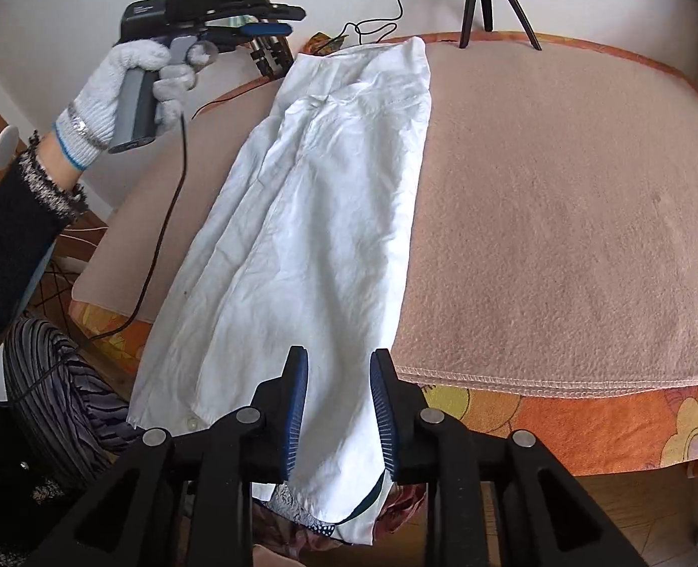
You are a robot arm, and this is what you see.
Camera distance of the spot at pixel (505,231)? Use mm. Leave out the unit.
177
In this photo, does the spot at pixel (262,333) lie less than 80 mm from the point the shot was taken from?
nope
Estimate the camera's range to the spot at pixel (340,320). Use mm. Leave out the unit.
173
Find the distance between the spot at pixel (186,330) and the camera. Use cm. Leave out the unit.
19.9
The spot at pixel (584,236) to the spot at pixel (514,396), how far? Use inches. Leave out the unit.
4.5
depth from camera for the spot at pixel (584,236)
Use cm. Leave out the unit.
15.5
